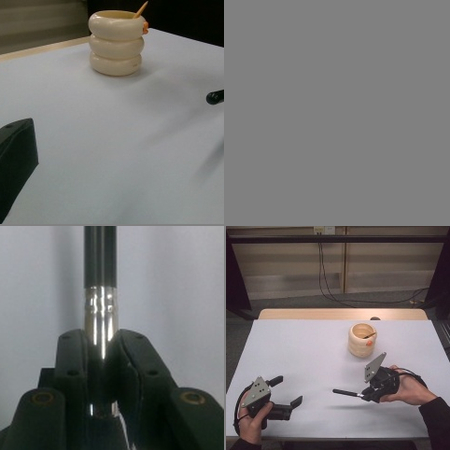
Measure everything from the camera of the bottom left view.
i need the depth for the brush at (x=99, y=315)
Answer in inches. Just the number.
3.4
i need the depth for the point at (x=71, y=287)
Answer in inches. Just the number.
6.5
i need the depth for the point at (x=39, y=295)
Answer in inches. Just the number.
6.4
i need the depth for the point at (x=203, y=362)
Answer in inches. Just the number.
6.3
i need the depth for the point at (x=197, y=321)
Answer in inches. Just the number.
6.5
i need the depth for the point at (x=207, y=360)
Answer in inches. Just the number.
6.3
